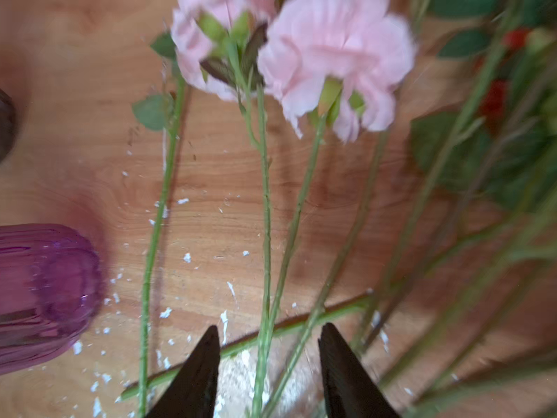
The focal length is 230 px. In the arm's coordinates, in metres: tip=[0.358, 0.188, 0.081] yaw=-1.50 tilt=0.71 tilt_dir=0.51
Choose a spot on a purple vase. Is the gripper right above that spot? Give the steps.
Purple vase: pixel (22, 273)
Going straight down, the gripper lands at: (301, 299)
Error right in the image ≈ -0.186 m
Error up in the image ≈ 0.014 m
Image right, in the arm's axes = (cos(yaw), sin(yaw)) = (cos(-1.50), sin(-1.50)) = (0.071, -0.997)
Image up, in the arm's axes = (-sin(yaw), cos(yaw)) = (0.997, 0.071)
Move = error right × image right + error up × image up = -0.186 × (0.071, -0.997) + 0.014 × (0.997, 0.071) = (0.001, 0.186) m
Target = tip + move = (0.358, 0.188) + (0.001, 0.186) = (0.359, 0.374) m
Length of the move = √(0.001² + 0.186²) = 0.186 m
Lined up (within 0.02 m)? 0.186 ≥ 0.02, so no
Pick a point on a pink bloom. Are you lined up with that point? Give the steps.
Pink bloom: pixel (340, 39)
Going straight down, the gripper lands at: (301, 299)
Error right in the image ≈ 0.034 m
Error up in the image ≈ 0.112 m
Image right, in the arm's axes = (cos(yaw), sin(yaw)) = (cos(-1.50), sin(-1.50)) = (0.071, -0.997)
Image up, in the arm's axes = (-sin(yaw), cos(yaw)) = (0.997, 0.071)
Move = error right × image right + error up × image up = 0.034 × (0.071, -0.997) + 0.112 × (0.997, 0.071) = (0.114, -0.026) m
Target = tip + move = (0.358, 0.188) + (0.114, -0.026) = (0.472, 0.162) m
Length of the move = √(0.114² + (-0.026)²) = 0.117 m
Lined up (within 0.02 m)? 0.117 ≥ 0.02, so no
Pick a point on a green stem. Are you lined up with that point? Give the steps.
Green stem: pixel (363, 209)
Going straight down, the gripper lands at: (301, 299)
Error right in the image ≈ 0.042 m
Error up in the image ≈ 0.053 m
Image right, in the arm's axes = (cos(yaw), sin(yaw)) = (cos(-1.50), sin(-1.50)) = (0.071, -0.997)
Image up, in the arm's axes = (-sin(yaw), cos(yaw)) = (0.997, 0.071)
Move = error right × image right + error up × image up = 0.042 × (0.071, -0.997) + 0.053 × (0.997, 0.071) = (0.056, -0.038) m
Target = tip + move = (0.358, 0.188) + (0.056, -0.038) = (0.414, 0.150) m
Length of the move = √(0.056² + (-0.038)²) = 0.068 m
Lined up (within 0.02 m)? 0.068 ≥ 0.02, so no
